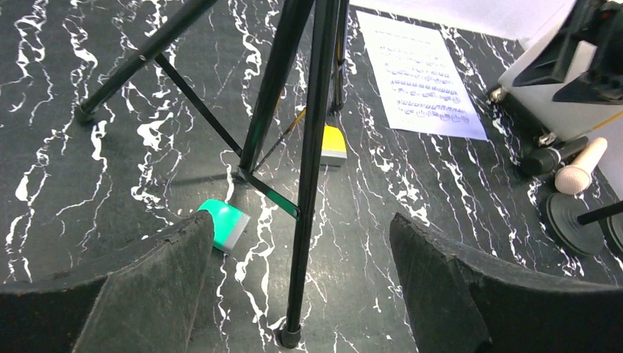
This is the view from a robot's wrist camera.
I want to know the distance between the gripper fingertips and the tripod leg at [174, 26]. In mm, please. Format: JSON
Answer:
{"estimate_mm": 182}
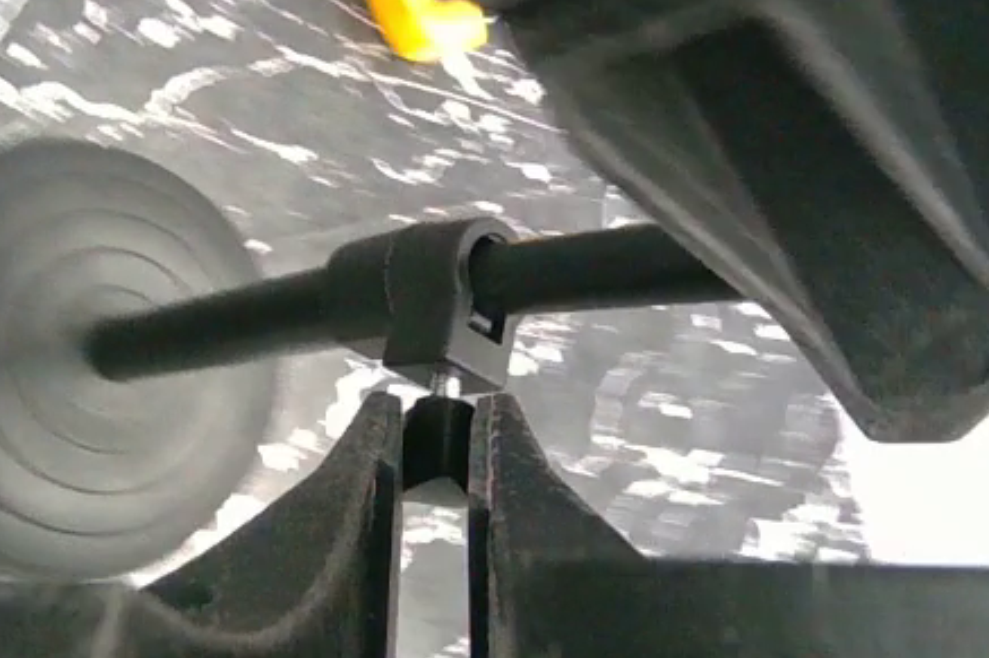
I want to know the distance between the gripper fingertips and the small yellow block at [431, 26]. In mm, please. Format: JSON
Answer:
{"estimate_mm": 231}
